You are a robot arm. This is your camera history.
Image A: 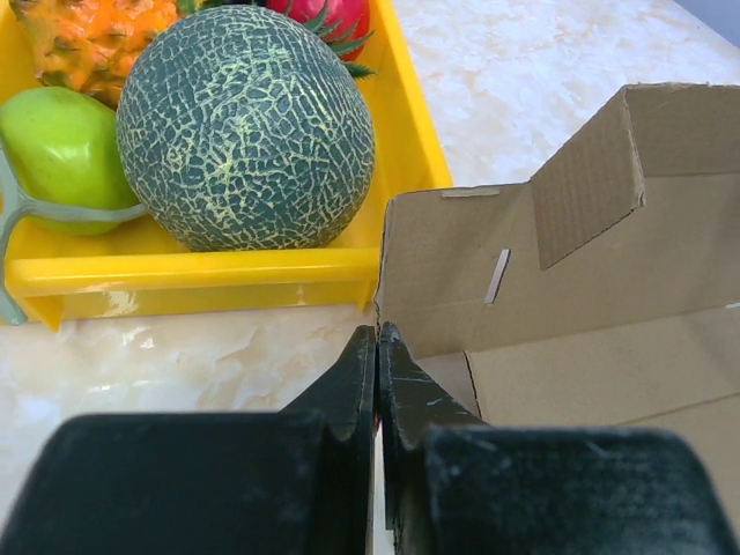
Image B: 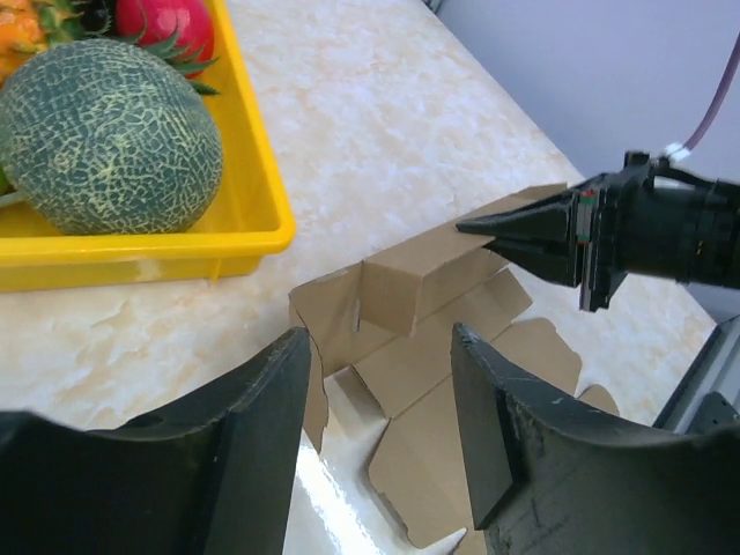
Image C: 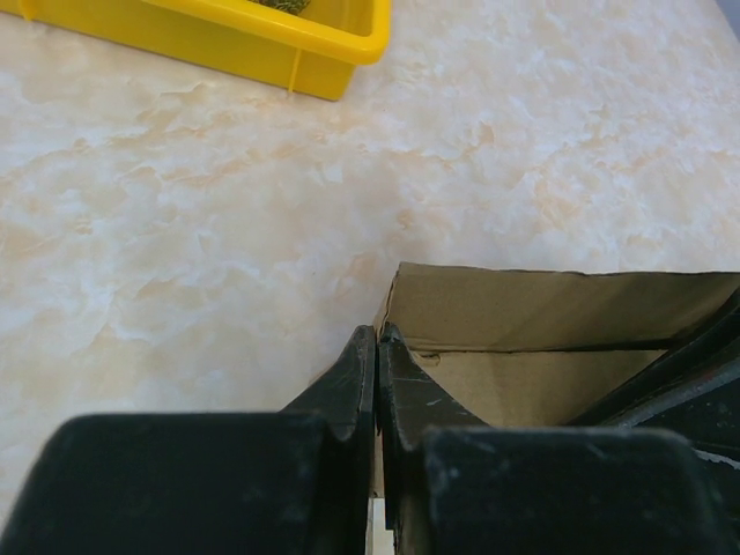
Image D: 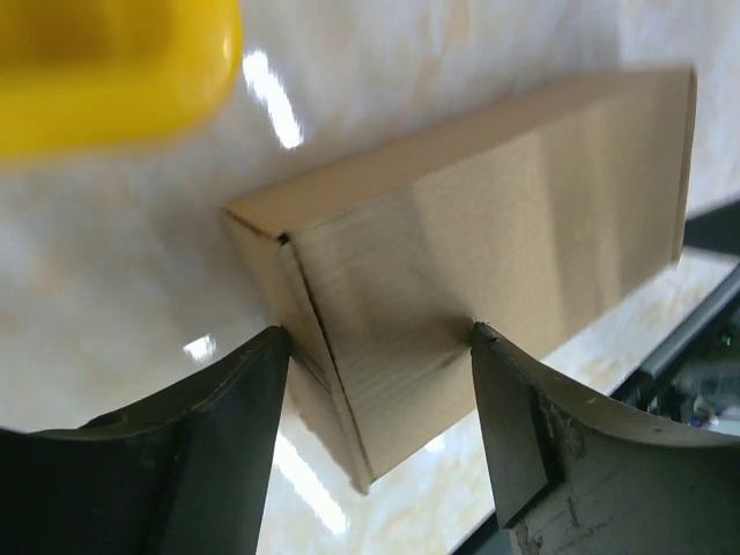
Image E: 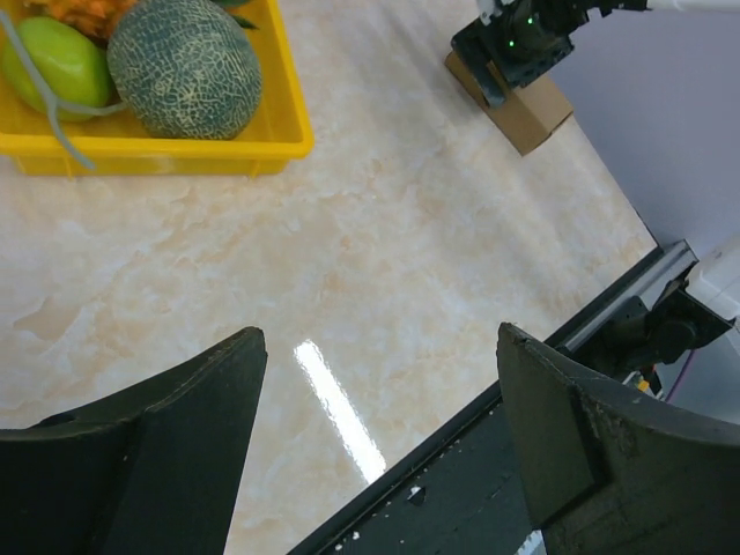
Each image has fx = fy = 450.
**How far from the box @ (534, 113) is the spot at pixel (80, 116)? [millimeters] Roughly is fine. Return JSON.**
{"value_mm": 521}

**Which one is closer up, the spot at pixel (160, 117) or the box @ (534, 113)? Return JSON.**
{"value": "spot at pixel (160, 117)"}

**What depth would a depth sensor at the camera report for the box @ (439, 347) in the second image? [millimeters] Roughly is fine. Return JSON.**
{"value_mm": 386}

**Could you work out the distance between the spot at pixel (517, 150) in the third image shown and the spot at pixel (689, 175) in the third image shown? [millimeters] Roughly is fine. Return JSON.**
{"value_mm": 193}

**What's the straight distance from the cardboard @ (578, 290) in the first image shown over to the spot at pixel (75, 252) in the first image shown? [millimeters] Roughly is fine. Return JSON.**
{"value_mm": 266}

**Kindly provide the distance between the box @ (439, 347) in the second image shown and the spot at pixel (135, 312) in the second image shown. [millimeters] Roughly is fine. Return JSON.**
{"value_mm": 234}

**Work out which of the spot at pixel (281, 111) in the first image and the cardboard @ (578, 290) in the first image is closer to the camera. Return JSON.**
{"value": "spot at pixel (281, 111) in the first image"}

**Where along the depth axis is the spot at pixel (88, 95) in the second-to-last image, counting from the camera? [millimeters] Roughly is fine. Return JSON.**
{"value_mm": 68}

